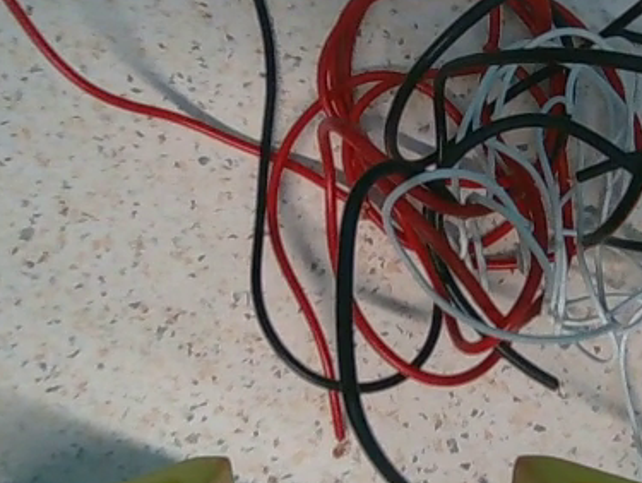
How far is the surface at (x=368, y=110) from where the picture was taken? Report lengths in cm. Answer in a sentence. That's 22 cm.
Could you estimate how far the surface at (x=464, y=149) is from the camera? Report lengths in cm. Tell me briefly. 19 cm or so.
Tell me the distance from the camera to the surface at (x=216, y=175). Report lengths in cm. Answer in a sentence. The depth is 22 cm.
